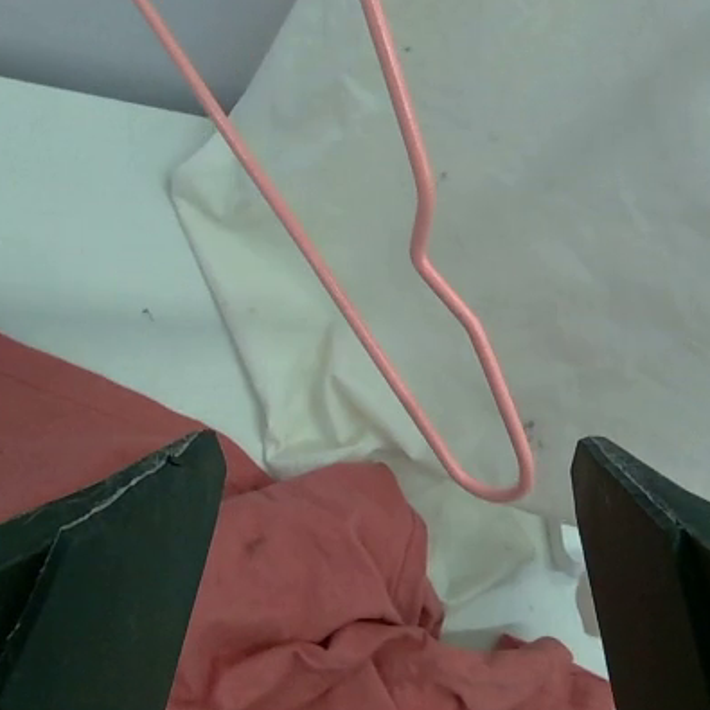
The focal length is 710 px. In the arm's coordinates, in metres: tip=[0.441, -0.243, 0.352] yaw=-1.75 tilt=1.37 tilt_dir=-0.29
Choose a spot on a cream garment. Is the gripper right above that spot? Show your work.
Cream garment: pixel (669, 202)
Going straight down, the gripper lands at: (148, 614)
Offset right in the picture ≈ 0.141 m
Offset up in the picture ≈ 0.143 m
Picture right, in the arm's axes = (cos(yaw), sin(yaw)) = (cos(-1.75), sin(-1.75)) = (-0.178, -0.984)
Picture up, in the arm's axes = (-sin(yaw), cos(yaw)) = (0.984, -0.178)
Move = offset right × picture right + offset up × picture up = 0.141 × (-0.178, -0.984) + 0.143 × (0.984, -0.178) = (0.116, -0.164) m
Target = tip + move = (0.441, -0.243) + (0.116, -0.164) = (0.557, -0.407) m
Length of the move = √(0.116² + (-0.164)²) = 0.201 m
Lined up (within 0.02 m)? 0.201 ≥ 0.02, so no
